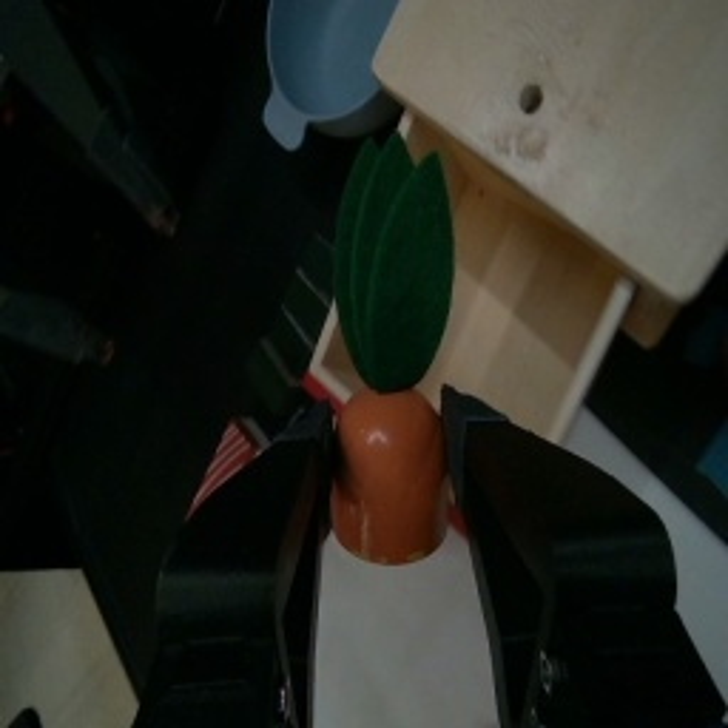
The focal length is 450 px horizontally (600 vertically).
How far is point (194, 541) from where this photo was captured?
0.076 m

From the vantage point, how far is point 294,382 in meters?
0.324

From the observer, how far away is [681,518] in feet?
0.735

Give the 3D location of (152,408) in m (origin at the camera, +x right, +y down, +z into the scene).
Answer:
(-0.199, 0.032, 0.413)

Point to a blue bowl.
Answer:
(319, 52)

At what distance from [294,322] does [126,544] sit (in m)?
0.240

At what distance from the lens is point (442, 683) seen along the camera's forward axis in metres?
0.270

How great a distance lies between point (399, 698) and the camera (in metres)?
0.281

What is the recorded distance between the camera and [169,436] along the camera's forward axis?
0.399m

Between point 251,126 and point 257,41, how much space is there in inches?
2.33

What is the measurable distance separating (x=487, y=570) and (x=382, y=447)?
0.035 metres

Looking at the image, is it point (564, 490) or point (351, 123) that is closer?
point (564, 490)

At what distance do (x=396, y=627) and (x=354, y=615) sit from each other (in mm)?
31

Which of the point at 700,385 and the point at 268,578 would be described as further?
the point at 700,385

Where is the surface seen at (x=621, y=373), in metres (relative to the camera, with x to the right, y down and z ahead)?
(0.139, 0.005, 0.242)

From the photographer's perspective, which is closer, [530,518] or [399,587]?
[530,518]

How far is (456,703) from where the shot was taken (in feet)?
0.869

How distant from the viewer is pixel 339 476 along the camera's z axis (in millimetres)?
128
